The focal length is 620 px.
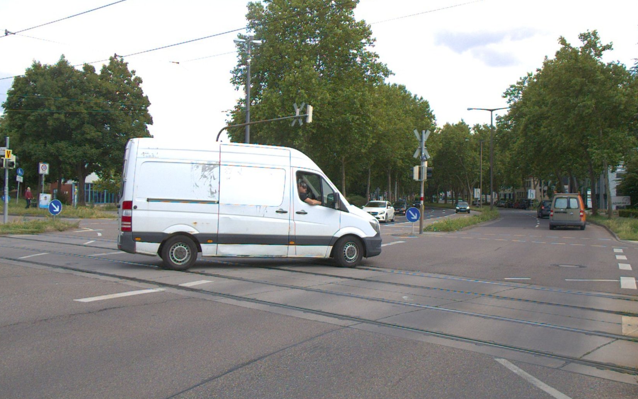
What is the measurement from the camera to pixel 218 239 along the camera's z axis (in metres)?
12.8

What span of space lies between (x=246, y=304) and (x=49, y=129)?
4757 cm

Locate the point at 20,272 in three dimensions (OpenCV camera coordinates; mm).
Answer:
(-5565, 1288, 11707)

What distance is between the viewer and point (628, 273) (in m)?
12.9

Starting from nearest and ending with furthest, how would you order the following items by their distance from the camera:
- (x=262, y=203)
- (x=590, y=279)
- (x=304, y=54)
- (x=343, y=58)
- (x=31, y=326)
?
(x=31, y=326), (x=590, y=279), (x=262, y=203), (x=304, y=54), (x=343, y=58)

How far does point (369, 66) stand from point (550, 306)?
41.4 meters

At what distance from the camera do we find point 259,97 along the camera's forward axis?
47.0m

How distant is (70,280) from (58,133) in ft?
152

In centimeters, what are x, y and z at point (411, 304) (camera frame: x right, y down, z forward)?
(134, 146, 907)

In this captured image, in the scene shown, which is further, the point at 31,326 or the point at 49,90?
the point at 49,90

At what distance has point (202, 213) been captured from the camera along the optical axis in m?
12.8

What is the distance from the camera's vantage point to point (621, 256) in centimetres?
1711

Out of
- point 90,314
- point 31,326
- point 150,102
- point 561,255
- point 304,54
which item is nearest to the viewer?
point 31,326

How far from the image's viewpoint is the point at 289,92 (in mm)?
44294

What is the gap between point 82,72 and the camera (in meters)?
53.2

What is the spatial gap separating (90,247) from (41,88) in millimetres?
37206

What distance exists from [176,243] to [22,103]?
4920cm

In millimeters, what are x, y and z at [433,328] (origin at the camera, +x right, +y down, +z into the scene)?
(1368, 1462, 7448)

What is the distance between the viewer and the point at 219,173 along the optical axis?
12.9 meters

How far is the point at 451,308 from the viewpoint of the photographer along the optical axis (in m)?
8.75

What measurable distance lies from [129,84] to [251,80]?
14394mm

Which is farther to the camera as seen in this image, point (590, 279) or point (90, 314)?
point (590, 279)

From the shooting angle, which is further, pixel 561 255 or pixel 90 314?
pixel 561 255
